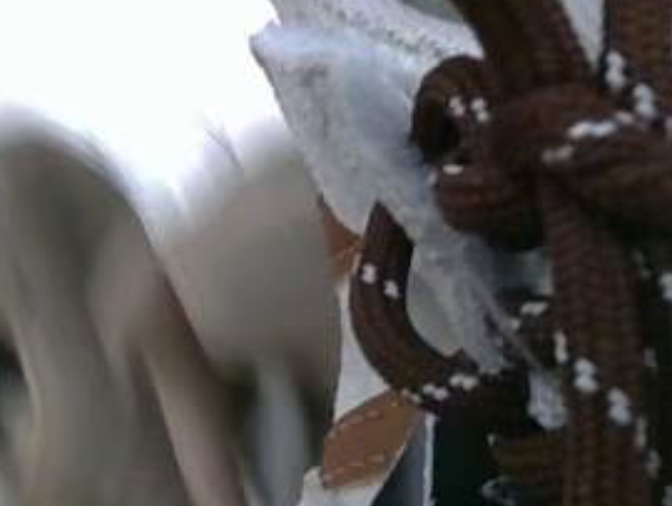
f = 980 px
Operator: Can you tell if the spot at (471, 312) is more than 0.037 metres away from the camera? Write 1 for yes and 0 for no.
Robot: 1
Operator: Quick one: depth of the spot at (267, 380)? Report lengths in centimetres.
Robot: Estimated at 23.2 centimetres.
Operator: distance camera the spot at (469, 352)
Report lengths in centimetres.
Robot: I'd estimate 7.0 centimetres.
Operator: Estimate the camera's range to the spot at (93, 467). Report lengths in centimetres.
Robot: About 26.5 centimetres from the camera.
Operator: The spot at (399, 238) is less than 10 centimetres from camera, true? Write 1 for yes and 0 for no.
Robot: 1
